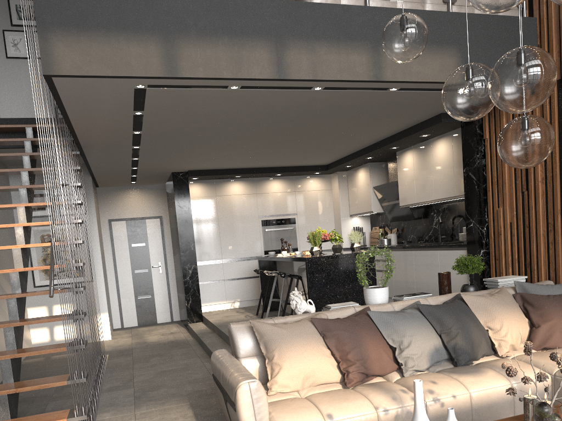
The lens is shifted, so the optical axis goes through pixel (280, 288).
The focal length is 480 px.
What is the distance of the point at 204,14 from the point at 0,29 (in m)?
5.40

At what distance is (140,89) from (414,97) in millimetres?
2593

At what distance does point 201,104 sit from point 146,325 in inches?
223

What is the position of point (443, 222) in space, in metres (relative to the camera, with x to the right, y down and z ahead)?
(2.35, -0.96, 6.97)

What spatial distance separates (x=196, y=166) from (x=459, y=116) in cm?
595

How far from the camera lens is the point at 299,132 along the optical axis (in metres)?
5.79

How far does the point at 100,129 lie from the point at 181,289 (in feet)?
13.2

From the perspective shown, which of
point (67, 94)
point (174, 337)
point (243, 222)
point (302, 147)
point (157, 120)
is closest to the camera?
point (67, 94)

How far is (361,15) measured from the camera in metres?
3.98

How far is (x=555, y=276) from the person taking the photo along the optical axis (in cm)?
466

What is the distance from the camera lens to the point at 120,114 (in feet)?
14.4

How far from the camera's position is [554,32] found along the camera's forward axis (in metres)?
4.36

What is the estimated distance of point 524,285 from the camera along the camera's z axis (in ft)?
13.2

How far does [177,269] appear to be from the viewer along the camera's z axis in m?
8.80

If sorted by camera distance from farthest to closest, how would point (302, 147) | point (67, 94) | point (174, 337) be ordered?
point (174, 337)
point (302, 147)
point (67, 94)

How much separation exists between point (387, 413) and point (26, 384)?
273 centimetres

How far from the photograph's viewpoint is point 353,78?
13.1ft

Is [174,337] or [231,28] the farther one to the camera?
[174,337]

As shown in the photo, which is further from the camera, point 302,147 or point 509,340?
point 302,147

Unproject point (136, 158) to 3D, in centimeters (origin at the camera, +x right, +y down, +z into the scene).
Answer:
(-196, -176, 650)

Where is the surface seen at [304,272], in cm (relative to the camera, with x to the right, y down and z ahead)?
(32, -22, 664)

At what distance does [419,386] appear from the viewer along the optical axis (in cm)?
196

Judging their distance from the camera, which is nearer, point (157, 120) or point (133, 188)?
point (157, 120)
